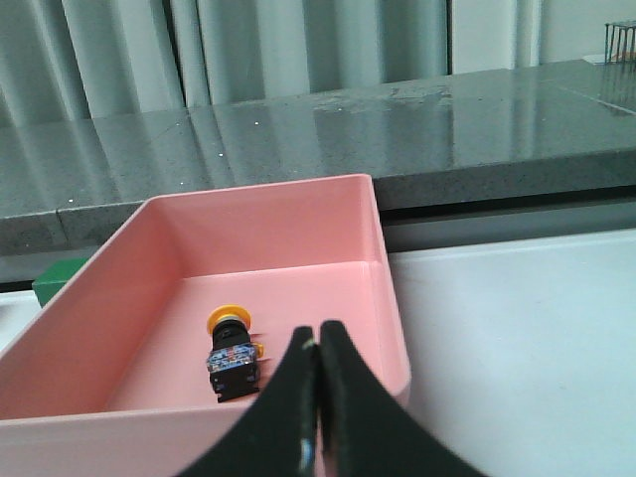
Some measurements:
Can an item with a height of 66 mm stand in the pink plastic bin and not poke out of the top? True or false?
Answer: true
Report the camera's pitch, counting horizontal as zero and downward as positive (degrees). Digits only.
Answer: 25
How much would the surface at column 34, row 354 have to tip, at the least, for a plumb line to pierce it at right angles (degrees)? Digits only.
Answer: 85
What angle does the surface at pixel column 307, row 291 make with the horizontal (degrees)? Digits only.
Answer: 0
